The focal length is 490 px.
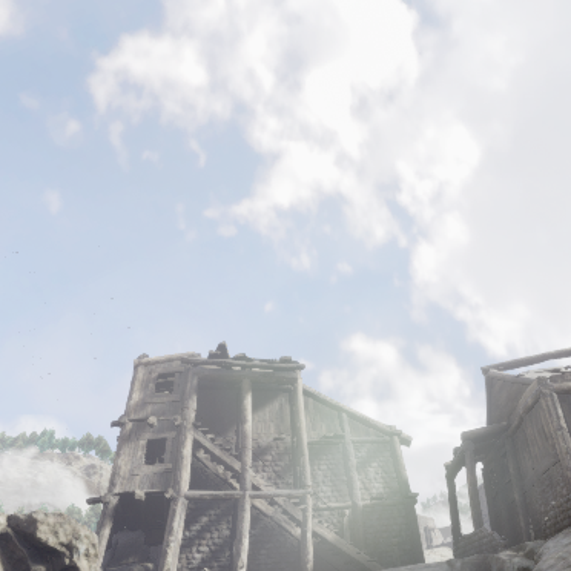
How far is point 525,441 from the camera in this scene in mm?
19163

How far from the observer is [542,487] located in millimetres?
17673

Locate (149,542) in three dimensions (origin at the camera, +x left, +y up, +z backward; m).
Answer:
(6.33, -12.61, -25.61)

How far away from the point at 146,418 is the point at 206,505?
171 inches

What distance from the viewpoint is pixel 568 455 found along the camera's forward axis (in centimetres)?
1563

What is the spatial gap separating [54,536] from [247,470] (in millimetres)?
7245

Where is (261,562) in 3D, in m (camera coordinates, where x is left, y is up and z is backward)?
(0.75, -10.84, -19.70)

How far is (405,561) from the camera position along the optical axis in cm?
2031

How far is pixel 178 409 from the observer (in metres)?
21.1

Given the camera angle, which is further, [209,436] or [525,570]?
[209,436]

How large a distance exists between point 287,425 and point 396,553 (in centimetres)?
733

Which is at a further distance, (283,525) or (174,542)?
(283,525)

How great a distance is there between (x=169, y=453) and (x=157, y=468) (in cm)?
69

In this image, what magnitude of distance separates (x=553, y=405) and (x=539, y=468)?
287cm

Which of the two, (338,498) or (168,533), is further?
(338,498)

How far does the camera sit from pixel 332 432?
76.8ft

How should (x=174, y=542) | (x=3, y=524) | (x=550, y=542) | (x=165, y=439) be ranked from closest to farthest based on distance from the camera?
(x=550, y=542)
(x=3, y=524)
(x=174, y=542)
(x=165, y=439)

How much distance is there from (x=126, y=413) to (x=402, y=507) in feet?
40.7

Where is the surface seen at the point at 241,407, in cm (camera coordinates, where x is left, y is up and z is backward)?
(163, -516, -2126)

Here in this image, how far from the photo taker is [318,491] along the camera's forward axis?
21.6 meters

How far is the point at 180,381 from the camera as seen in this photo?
21798 mm

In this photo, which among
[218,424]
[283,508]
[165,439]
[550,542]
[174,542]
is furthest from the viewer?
[218,424]

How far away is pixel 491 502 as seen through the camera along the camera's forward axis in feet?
77.5
